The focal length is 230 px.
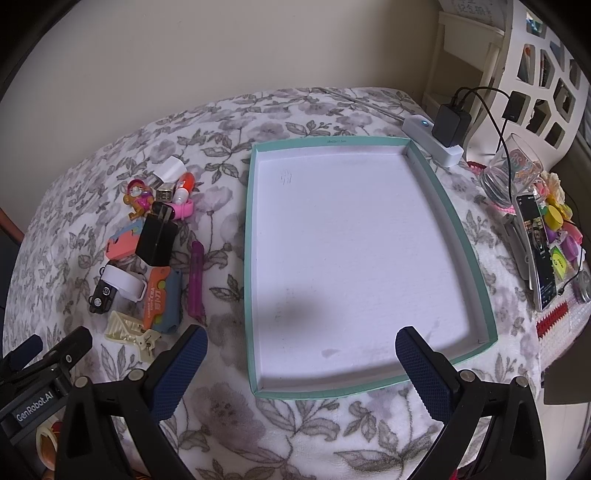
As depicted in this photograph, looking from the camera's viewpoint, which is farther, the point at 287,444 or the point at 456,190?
the point at 456,190

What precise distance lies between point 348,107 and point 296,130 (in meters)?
0.140

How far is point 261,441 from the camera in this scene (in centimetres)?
15.0

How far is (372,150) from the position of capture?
0.290m

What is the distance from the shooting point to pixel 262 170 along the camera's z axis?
286 millimetres

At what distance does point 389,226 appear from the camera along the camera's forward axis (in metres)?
0.237

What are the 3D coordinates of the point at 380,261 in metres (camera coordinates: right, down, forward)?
(0.081, 0.002, 0.219)

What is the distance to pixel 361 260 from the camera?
0.725ft

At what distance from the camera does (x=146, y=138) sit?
38.5 centimetres

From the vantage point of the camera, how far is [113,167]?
35.2 cm

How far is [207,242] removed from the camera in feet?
0.805

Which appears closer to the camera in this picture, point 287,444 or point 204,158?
point 287,444

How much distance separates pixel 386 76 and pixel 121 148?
0.696 meters

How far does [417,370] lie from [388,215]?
0.199 metres

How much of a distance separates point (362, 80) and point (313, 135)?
29.9 centimetres

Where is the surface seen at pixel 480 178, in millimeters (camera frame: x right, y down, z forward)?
(311, -141, 282)

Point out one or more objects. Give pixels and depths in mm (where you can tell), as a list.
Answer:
- black plug (440, 133): 263 mm
- teal-rimmed tray (251, 266): 204 mm
- glass (515, 169)
- phone (537, 247)

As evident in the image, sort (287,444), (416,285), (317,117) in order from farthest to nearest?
1. (317,117)
2. (416,285)
3. (287,444)
